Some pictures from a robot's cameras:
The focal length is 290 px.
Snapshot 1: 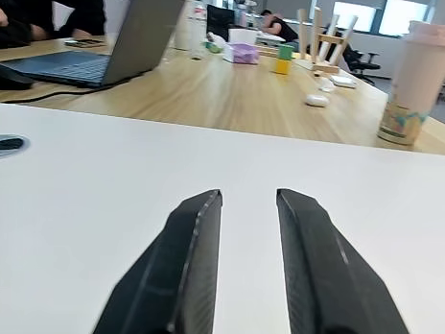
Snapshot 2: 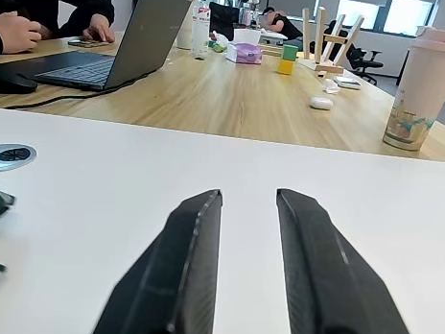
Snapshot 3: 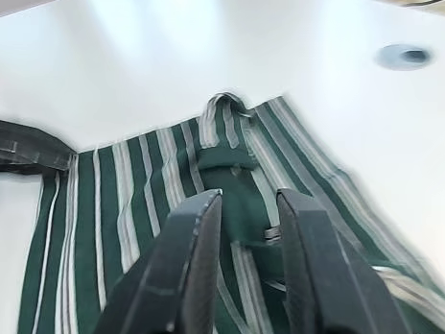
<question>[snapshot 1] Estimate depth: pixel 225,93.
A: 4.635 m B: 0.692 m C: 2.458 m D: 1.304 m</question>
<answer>B</answer>
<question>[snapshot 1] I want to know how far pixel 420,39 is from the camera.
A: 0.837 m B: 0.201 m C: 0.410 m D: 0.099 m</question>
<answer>C</answer>
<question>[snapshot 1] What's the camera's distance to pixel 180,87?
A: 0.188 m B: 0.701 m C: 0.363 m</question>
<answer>B</answer>
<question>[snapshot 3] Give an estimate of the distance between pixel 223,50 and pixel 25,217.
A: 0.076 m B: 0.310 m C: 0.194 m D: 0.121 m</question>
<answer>B</answer>
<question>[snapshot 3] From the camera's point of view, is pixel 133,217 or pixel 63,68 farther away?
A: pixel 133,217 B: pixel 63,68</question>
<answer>B</answer>
